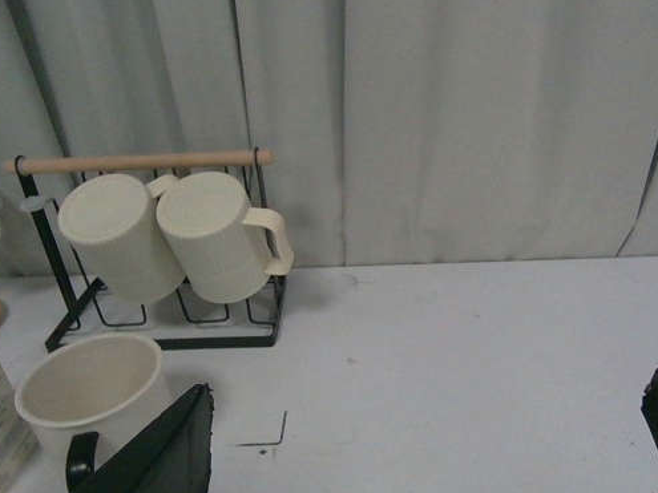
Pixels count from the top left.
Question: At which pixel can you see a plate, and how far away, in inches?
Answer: This photo doesn't show any plate.

Question: Let me know the depth of the spot at pixel (572, 296). Reply in plain English.
Answer: Approximately 22.2 inches.

Question: Does the camera see the spot at pixel (468, 323) at a greater distance than the spot at pixel (657, 413)?
Answer: yes

Question: Any cup in view?
Answer: yes

